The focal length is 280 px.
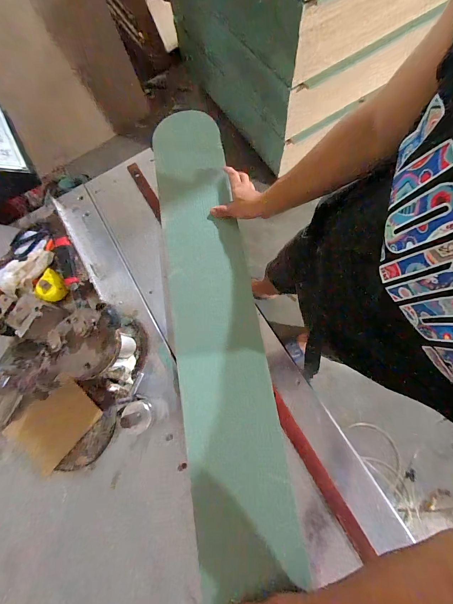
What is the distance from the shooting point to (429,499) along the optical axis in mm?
1227

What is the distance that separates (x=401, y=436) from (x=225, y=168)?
1463mm

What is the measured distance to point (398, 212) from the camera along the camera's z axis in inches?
9.63

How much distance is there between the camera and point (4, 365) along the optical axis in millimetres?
586

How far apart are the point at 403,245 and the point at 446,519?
155.1 centimetres

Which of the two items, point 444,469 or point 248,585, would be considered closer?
point 248,585

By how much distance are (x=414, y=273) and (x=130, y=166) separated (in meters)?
0.779

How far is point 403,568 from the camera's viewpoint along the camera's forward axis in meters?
0.343

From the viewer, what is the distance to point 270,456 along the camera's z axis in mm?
580

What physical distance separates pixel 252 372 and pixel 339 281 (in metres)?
0.276

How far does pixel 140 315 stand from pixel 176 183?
36.2cm

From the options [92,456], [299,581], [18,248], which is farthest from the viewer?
[18,248]

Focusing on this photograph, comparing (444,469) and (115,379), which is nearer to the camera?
(115,379)

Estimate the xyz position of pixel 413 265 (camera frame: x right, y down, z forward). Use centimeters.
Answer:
(16.6, -3.4, 24.4)

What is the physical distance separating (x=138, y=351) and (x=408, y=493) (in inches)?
53.58

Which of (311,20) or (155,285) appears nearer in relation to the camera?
(155,285)

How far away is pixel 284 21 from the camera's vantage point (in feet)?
2.789

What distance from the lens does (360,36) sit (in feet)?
3.119

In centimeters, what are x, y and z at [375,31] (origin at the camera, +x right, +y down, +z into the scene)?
(54.4, -99.2, 95.8)

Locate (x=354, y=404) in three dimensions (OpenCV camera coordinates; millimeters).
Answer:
(668, 534, 1471)

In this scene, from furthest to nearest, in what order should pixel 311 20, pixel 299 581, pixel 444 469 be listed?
pixel 444 469, pixel 311 20, pixel 299 581

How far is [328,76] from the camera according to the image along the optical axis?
1051mm

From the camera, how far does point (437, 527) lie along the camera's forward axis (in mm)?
1178
